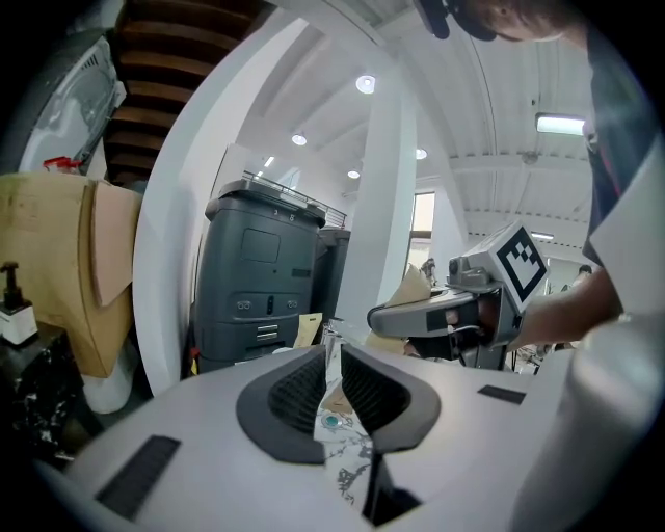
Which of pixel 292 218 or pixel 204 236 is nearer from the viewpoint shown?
pixel 292 218

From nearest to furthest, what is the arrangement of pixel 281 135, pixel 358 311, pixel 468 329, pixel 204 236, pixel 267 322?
pixel 468 329, pixel 267 322, pixel 358 311, pixel 204 236, pixel 281 135

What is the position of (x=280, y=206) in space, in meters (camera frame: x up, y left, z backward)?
(0.260, 0.218, -0.625)

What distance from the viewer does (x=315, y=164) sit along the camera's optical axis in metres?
5.604

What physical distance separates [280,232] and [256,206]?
146 mm

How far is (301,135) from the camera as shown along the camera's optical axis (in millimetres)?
4204

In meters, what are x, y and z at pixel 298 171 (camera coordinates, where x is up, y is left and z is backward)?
(3.677, 1.257, -5.441)

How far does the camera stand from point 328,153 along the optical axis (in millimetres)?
4983

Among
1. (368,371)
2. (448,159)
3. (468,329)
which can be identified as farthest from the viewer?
(448,159)

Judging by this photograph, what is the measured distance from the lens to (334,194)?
652.5cm

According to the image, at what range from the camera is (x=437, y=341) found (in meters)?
0.157

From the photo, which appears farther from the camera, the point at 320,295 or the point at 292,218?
the point at 320,295

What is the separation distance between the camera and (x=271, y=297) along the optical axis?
0.661m

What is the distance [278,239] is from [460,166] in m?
2.573

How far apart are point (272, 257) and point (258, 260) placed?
6.4cm

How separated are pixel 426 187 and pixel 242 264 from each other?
6.351 m

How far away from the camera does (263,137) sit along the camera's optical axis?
4.069 metres

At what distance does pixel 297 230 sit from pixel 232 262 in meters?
0.319

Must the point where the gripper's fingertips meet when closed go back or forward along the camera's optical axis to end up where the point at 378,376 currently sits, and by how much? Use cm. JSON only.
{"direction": "back", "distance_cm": 4.4}

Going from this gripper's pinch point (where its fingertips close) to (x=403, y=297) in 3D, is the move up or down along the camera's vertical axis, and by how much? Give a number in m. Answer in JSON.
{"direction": "up", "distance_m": 0.021}

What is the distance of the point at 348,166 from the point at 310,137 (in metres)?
1.937

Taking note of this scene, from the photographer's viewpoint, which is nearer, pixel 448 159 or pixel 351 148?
pixel 448 159

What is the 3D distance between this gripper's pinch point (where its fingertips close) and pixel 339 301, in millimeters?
743

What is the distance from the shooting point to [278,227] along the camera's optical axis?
0.641 m

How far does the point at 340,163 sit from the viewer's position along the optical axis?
5513 mm

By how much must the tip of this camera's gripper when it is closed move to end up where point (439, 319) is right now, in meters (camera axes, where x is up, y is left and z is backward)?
(0.006, -0.090, -0.013)

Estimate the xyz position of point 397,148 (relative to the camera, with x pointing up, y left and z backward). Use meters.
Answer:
(0.594, -0.328, -0.636)
